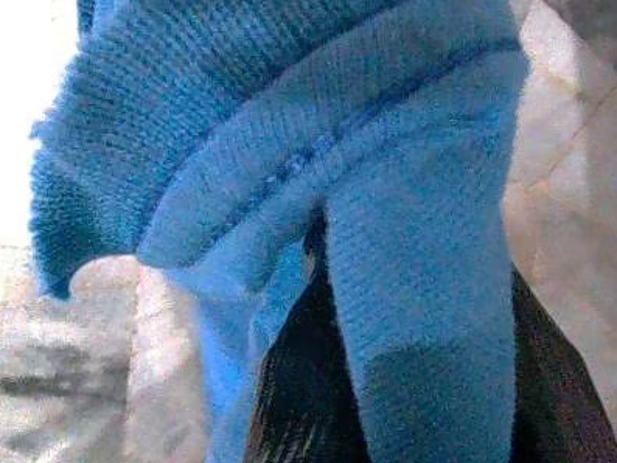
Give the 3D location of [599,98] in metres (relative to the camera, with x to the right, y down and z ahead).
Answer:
(0.384, -0.175, 0.796)

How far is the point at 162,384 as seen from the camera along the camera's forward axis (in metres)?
0.68

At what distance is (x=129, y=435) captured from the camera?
2.188 ft

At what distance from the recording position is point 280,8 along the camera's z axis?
0.204 ft

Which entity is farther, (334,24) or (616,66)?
(616,66)

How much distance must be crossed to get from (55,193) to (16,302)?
69.2cm

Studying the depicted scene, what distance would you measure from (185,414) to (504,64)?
2.171 ft

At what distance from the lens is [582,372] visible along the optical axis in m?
0.07

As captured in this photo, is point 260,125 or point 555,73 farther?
point 555,73

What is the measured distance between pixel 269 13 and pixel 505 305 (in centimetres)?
3.7

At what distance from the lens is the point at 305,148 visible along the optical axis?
0.211 ft

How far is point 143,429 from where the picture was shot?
66.9 cm

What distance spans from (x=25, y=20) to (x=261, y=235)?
0.85 metres

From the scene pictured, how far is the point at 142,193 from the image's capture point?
0.07m

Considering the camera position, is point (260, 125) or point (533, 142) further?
point (533, 142)

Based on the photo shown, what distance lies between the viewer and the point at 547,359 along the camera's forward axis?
67 mm

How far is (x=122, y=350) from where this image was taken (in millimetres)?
690

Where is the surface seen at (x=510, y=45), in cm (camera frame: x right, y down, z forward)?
(2.1, -2.0, 6.4)

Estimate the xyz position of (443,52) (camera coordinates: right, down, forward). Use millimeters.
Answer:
(13, -18, 61)

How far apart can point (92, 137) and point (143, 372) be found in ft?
2.14
